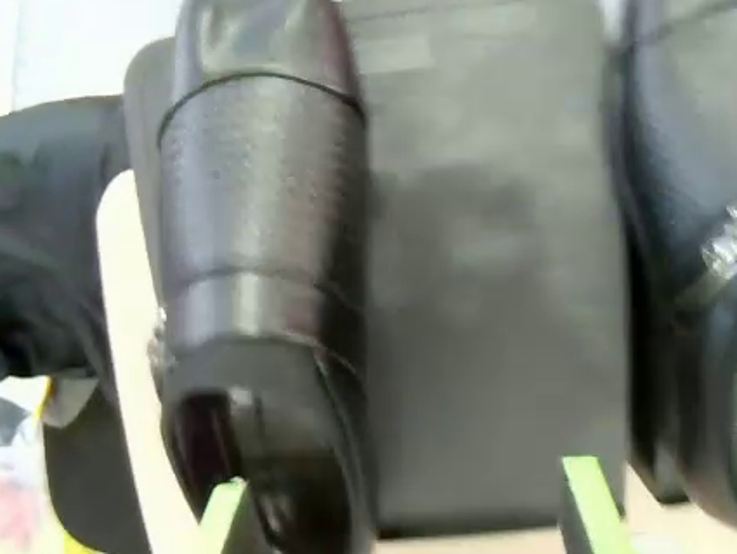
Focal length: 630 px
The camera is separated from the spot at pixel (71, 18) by 143.2 centimeters.
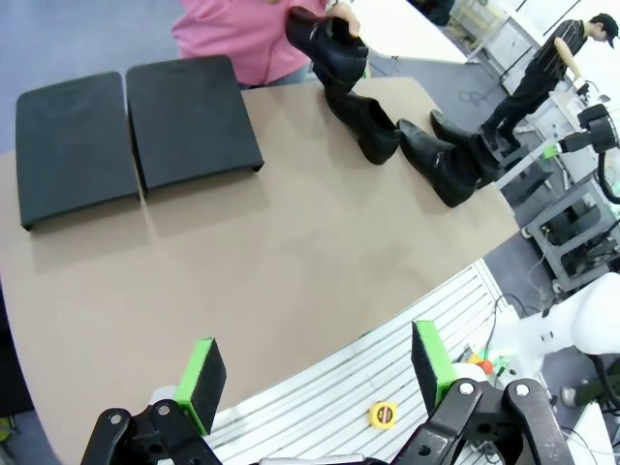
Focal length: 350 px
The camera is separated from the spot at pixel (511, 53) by 327.6 centimeters.
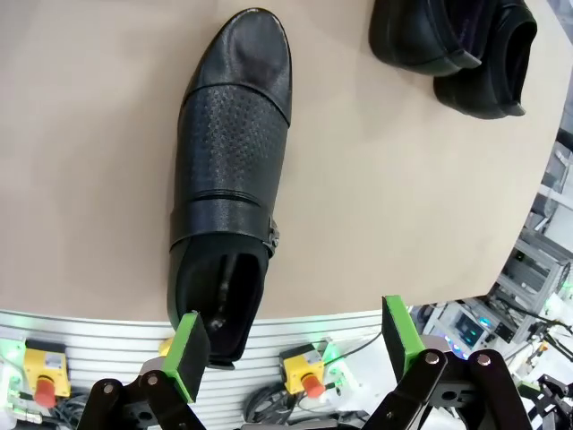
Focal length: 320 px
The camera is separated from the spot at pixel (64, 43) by 17.2 centimeters.
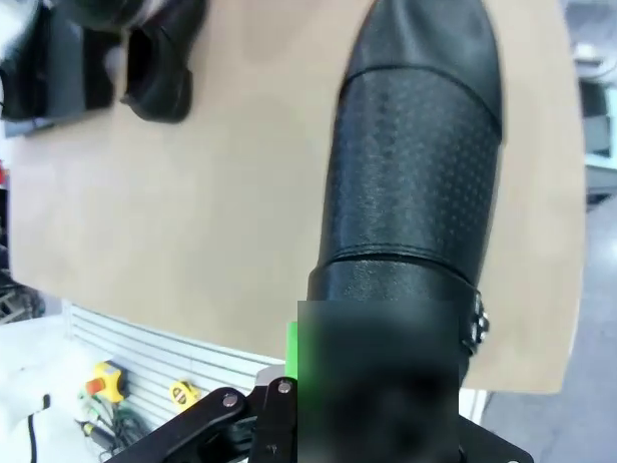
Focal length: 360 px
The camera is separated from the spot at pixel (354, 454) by 8.0 centimeters.
